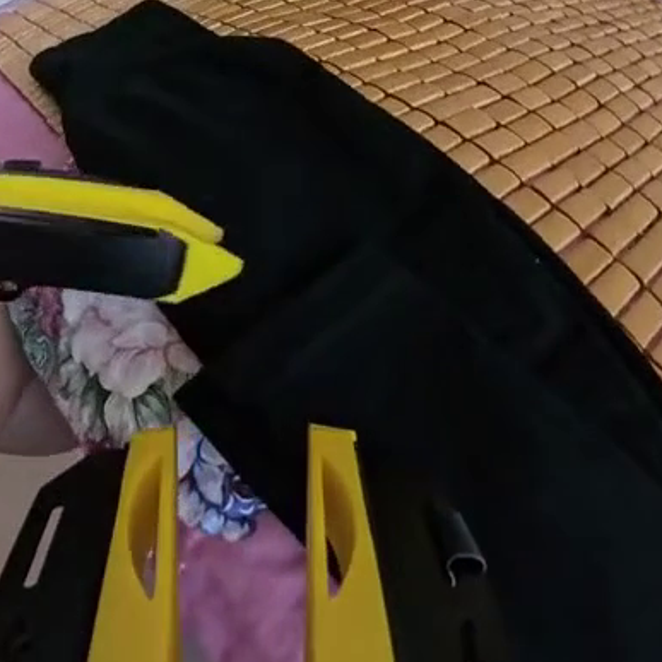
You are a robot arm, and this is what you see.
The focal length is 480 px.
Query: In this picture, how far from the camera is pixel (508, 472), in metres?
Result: 0.207
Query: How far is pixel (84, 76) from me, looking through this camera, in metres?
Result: 0.384
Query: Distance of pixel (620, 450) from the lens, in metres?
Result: 0.214
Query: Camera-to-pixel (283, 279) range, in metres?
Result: 0.259
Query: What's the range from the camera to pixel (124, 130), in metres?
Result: 0.333
